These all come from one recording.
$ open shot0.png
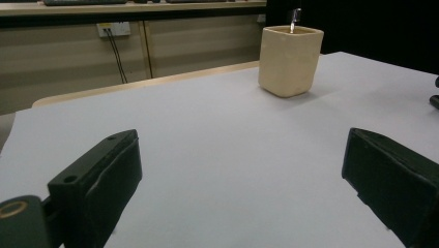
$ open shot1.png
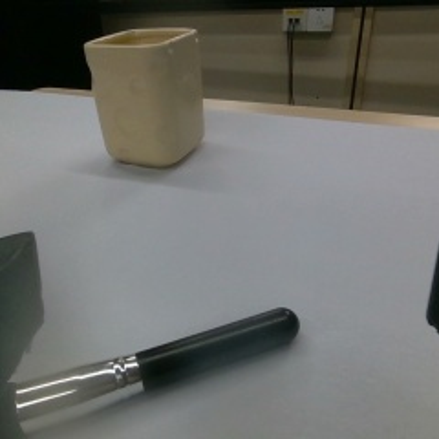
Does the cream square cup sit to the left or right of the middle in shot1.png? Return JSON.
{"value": "left"}
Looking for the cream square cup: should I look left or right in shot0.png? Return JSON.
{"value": "right"}
